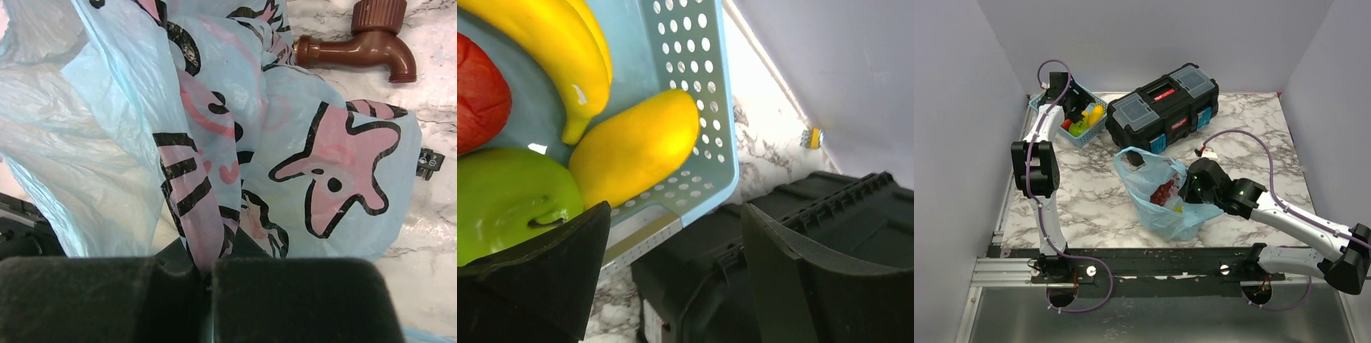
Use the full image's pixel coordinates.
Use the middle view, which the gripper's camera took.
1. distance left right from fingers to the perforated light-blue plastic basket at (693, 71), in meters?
Right: 0.011 m.
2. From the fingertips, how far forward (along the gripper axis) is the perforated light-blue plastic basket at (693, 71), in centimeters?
11.1 cm.
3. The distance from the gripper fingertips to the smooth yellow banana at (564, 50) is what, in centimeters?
10.0 cm.
